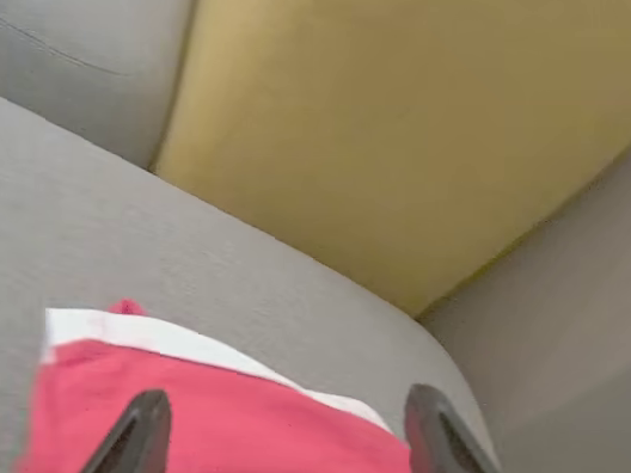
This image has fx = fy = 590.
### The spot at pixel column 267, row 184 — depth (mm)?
517 millimetres

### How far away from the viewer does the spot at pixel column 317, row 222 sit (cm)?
52 centimetres

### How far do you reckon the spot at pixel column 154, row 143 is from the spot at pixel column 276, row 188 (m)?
0.13 metres

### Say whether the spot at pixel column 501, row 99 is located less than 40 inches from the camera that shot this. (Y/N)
Y

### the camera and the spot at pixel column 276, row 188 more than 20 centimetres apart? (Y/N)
Y

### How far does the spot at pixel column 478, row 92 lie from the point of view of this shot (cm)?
46 centimetres

